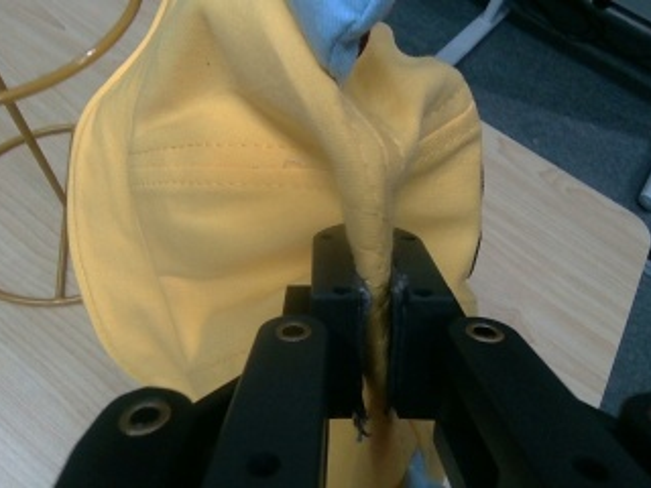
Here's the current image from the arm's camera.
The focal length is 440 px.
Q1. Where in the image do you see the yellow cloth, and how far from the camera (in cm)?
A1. (224, 173), 13.1 cm

